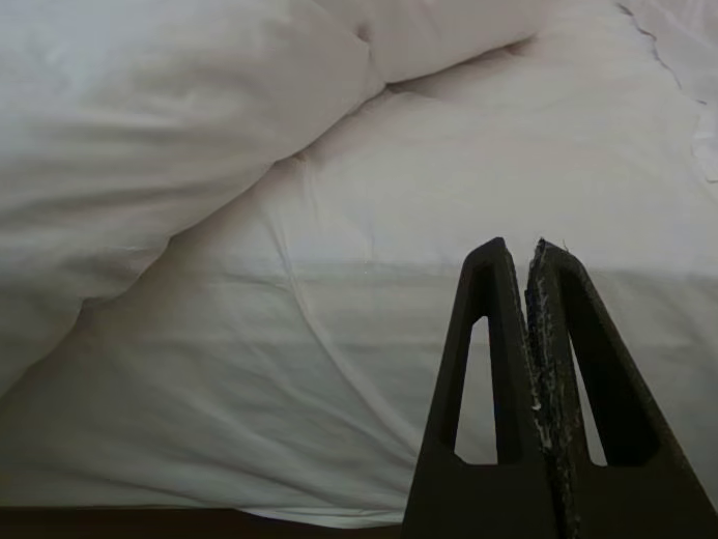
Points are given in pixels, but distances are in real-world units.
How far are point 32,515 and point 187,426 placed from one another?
0.908 ft

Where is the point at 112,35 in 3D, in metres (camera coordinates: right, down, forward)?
(-0.159, -0.154, 0.484)

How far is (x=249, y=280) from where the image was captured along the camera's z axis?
48.2cm

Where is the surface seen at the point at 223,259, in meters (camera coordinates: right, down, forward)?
(-0.091, -0.007, 0.486)

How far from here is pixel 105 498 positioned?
0.587 meters

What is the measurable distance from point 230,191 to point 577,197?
0.828 ft

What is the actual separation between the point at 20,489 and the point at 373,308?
351 mm

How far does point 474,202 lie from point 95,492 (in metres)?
0.389

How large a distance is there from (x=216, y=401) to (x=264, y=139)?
0.663 feet

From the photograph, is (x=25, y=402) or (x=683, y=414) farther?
(x=25, y=402)

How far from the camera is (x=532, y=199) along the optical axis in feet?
1.546

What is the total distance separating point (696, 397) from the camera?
0.438m

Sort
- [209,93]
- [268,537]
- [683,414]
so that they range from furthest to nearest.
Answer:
[268,537] → [209,93] → [683,414]

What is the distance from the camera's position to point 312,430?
0.514 metres

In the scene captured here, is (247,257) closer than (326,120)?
Yes

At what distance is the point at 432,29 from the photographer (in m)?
0.718

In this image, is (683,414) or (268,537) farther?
(268,537)

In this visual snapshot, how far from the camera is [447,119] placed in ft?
2.010

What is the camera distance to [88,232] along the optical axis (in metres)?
0.454

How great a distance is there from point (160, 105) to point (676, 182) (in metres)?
0.364

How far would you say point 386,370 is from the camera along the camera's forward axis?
0.476 metres

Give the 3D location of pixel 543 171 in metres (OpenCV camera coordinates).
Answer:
(0.141, -0.075, 0.501)

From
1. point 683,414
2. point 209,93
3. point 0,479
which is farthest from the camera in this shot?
point 0,479
